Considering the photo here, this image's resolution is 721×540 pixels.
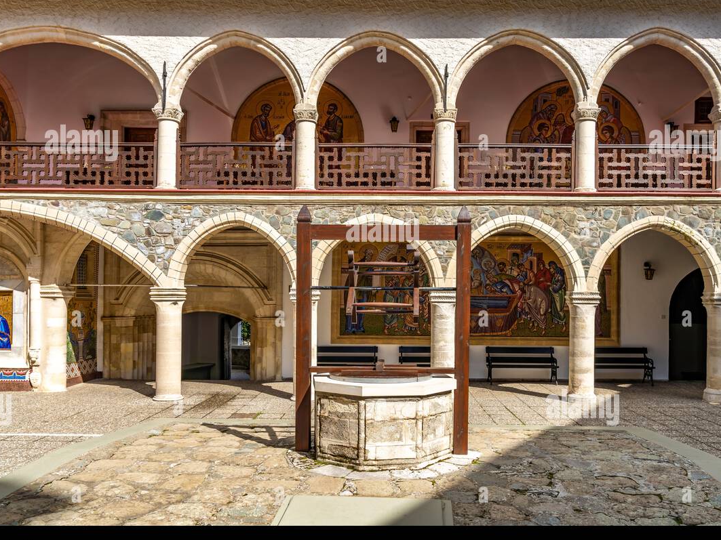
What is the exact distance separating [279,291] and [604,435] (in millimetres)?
7046

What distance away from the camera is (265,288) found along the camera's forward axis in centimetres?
1238

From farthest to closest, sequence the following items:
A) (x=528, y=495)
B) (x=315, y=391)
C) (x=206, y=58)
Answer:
(x=206, y=58) > (x=315, y=391) > (x=528, y=495)

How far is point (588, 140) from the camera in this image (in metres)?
9.83

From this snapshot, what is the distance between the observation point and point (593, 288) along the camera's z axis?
9774 millimetres

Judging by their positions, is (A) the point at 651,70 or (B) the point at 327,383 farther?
(A) the point at 651,70

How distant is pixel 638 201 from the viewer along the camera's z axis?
966 centimetres

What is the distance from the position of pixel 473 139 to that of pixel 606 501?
8.64 m

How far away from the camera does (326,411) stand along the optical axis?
6180mm

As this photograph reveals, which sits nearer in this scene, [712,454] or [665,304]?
[712,454]

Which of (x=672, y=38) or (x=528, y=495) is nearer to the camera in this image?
(x=528, y=495)

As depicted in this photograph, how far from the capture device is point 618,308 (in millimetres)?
12342

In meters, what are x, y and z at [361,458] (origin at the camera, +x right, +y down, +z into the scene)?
(0.01, 1.86, 5.91)

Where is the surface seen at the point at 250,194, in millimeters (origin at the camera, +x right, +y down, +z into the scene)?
(-1792, -1243, 9832)

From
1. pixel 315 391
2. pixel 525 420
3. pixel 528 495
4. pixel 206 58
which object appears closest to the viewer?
pixel 528 495

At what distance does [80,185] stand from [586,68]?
8.64 metres

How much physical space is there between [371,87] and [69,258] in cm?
674

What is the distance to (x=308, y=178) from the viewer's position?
9997 millimetres

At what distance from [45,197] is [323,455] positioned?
6.87 m

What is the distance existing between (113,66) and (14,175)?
3360 millimetres

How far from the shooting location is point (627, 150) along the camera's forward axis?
1240 cm

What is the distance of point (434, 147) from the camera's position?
10.0 m

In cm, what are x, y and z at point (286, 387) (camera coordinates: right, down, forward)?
(-140, 223, 1147)
